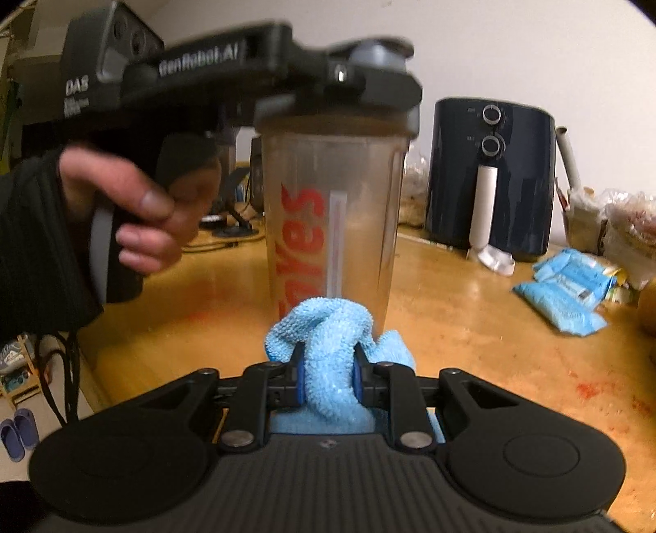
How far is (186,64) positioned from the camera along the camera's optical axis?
7.8 cm

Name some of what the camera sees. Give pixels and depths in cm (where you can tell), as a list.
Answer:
- dark air fryer (489, 176): 41.3 cm
- wooden table (471, 327): 26.9 cm
- light blue cloth (332, 353): 10.8 cm
- translucent shaker bottle (332, 214)

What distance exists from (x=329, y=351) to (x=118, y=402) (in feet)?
0.516

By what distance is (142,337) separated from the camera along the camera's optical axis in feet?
0.754

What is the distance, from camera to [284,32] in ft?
0.233

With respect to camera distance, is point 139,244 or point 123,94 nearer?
point 123,94

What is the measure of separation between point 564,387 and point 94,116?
0.348 m

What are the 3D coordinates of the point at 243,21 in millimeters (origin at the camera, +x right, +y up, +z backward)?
(-443, 1366, -1157)

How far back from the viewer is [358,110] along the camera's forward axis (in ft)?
0.373

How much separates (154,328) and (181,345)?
44 millimetres

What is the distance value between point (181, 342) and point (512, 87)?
1.060 m

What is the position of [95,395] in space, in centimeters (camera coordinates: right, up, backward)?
(-16.3, -8.4, -15.7)

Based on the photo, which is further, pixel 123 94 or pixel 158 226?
pixel 158 226

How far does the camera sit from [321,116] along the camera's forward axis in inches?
4.59

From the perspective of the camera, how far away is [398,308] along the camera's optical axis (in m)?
0.307

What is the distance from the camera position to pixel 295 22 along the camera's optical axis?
101.0 centimetres

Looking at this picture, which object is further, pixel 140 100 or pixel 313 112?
pixel 313 112

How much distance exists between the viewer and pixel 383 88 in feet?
0.359
